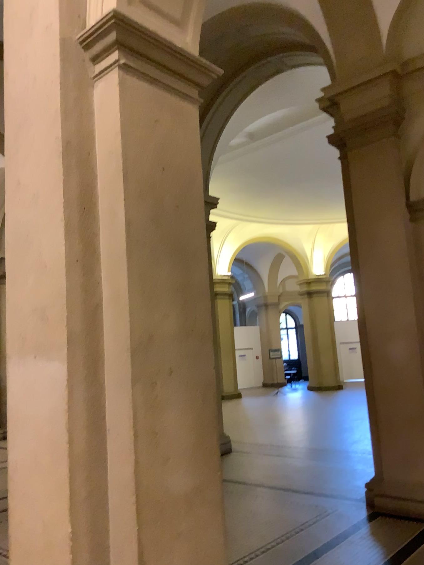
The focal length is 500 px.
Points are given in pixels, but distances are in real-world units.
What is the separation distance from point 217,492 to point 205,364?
60 cm

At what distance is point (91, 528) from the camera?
2.03m

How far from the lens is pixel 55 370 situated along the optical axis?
2.15 metres

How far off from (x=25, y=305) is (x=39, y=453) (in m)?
0.66

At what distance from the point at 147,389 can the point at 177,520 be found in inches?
22.8

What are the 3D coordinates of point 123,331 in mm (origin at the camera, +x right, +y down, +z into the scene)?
(-386, 213, 2168)

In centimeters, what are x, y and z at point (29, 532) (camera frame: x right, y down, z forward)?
(-80, 110, 219)

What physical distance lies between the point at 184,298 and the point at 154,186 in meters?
0.54

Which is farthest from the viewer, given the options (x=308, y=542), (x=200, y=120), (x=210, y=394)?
(x=308, y=542)

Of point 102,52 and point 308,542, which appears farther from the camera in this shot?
point 308,542

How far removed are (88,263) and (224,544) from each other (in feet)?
4.76

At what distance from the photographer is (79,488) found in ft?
6.56

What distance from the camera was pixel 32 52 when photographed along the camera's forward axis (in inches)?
96.2

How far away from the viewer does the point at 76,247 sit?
217cm

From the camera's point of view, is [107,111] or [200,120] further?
[200,120]

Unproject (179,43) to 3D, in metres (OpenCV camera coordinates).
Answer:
(-0.16, -1.22, 2.53)

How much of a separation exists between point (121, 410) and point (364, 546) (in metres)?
3.04

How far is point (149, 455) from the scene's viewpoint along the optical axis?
2.07 metres

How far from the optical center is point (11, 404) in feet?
7.44

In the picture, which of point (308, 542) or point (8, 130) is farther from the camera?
point (308, 542)

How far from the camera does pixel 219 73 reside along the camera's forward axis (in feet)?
8.82

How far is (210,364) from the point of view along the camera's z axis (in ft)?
7.87

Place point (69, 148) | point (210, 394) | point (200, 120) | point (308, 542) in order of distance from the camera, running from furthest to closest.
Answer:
point (308, 542), point (200, 120), point (210, 394), point (69, 148)
